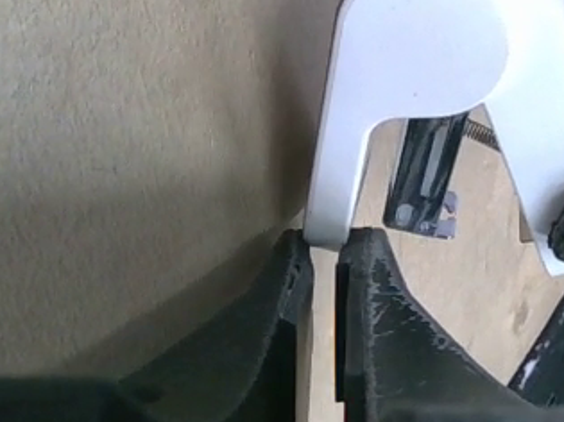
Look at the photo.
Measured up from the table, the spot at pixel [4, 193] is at 0.0 centimetres.
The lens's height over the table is 9.2 centimetres.
